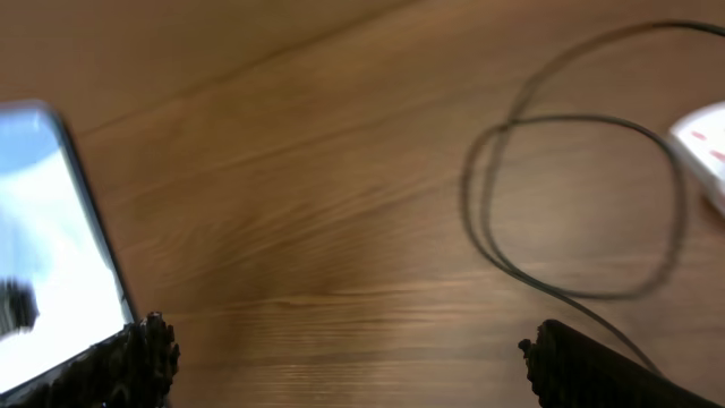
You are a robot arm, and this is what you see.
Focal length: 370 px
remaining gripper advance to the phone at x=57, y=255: 4.0 cm.
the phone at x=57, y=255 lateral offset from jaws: Left by 11.0 cm.
